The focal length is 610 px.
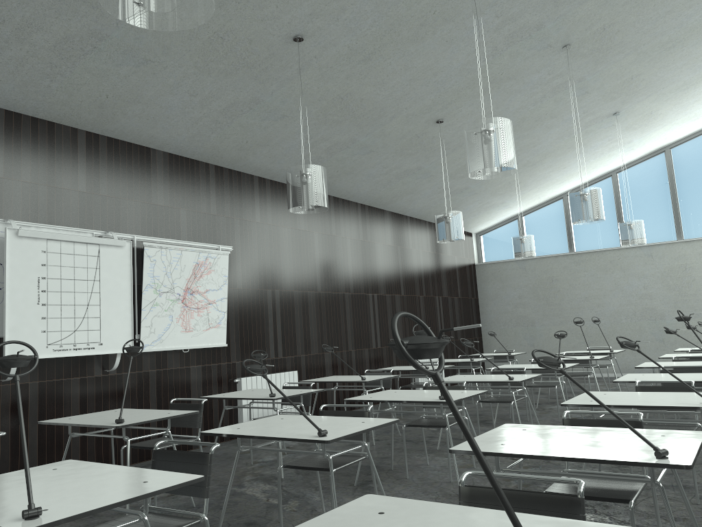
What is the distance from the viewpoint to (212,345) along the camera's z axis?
22.4 feet

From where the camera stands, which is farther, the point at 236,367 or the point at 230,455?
the point at 236,367

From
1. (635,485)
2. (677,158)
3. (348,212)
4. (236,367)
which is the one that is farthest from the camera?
(677,158)

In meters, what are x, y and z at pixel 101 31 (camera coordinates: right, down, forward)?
(-1.99, -1.85, 4.83)

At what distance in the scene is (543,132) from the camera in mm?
9460

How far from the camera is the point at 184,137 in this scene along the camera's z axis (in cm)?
660

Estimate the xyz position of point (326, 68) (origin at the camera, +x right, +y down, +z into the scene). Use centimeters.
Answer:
(-25, -199, 620)

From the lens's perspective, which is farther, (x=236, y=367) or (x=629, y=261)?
(x=629, y=261)

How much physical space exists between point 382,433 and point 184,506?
3032 mm

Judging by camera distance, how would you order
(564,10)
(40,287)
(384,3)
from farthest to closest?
1. (564,10)
2. (384,3)
3. (40,287)

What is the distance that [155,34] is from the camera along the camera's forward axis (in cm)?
505

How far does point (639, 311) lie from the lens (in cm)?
1180

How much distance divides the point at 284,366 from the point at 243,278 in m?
1.32

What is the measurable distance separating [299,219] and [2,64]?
438 centimetres

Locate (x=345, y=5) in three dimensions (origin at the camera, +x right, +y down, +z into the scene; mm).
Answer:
(-52, -2295, 5421)

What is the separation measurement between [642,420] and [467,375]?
3370 millimetres

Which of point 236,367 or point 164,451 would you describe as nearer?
point 164,451

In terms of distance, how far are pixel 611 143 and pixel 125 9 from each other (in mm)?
10431

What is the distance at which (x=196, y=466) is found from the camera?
107 inches

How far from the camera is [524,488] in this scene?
4.34 meters

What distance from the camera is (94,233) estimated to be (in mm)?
5841

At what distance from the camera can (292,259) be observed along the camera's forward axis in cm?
833

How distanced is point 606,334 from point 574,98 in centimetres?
546
